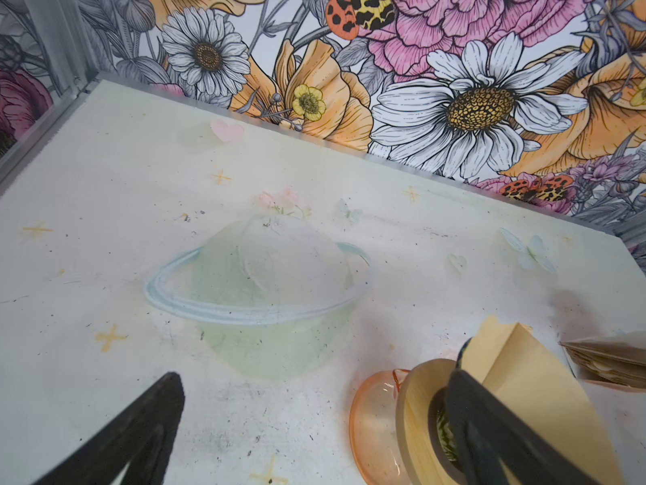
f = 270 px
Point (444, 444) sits 20.0 cm from the camera.
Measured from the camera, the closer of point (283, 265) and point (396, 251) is point (283, 265).
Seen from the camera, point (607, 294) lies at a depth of 54.2 cm.
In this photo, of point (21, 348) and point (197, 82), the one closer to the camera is point (21, 348).
